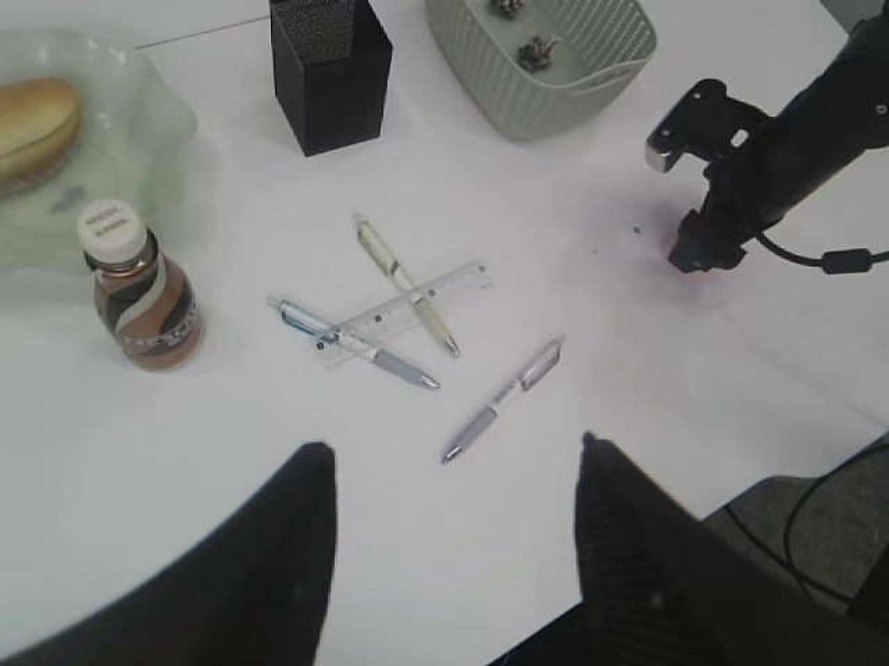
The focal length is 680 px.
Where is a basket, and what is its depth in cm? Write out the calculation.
Position in the image: (609, 40)
Endpoints: (453, 70), (639, 70)
Apparent size = 639 - 453 = 186 px
Real size ≈ 16.8 cm
Depth = focal length × real size / apparent size = 680 × 16.8 / 186 = 61.4 cm
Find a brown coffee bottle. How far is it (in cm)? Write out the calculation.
Position in the image: (146, 304)
Endpoints: (98, 311), (169, 260)
Apparent size = √((169 - 98)² + (311 - 260)²) = 87 px
Real size ≈ 5.4 cm
Depth = focal length × real size / apparent size = 680 × 5.4 / 87 = 42.2 cm
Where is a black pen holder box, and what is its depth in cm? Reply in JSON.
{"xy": [328, 35], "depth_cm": 56.6}
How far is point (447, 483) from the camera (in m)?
0.504
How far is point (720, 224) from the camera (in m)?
0.520
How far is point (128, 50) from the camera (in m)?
0.539
